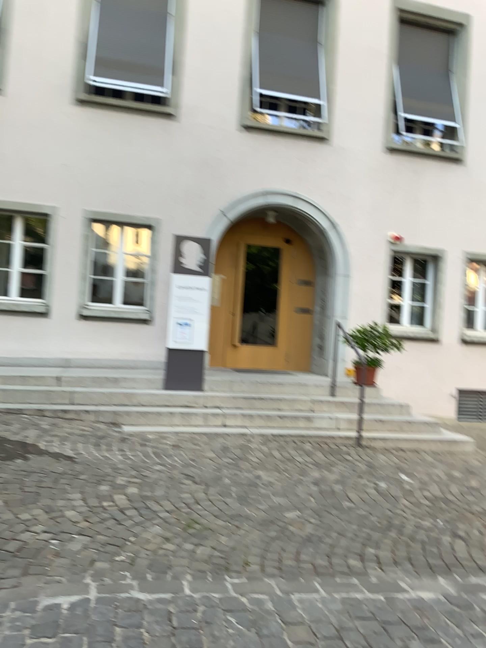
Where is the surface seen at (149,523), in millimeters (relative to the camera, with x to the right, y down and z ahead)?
(-598, 1338, 3484)

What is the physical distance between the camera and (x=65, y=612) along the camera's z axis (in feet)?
7.83

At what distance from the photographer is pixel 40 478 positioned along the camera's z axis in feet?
13.3

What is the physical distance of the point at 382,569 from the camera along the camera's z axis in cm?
311

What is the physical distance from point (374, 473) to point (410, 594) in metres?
2.12

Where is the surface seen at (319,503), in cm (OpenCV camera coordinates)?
(58, 142, 410)

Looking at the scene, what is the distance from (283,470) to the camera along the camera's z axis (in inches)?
190

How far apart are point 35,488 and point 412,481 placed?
3152 millimetres

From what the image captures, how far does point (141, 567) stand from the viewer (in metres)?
2.91

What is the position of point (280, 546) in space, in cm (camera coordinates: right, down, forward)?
(24, 141, 331)

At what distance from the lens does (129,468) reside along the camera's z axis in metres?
4.54

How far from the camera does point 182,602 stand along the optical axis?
8.38 feet

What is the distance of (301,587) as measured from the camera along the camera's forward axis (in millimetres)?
2811

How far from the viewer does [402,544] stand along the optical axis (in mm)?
3496
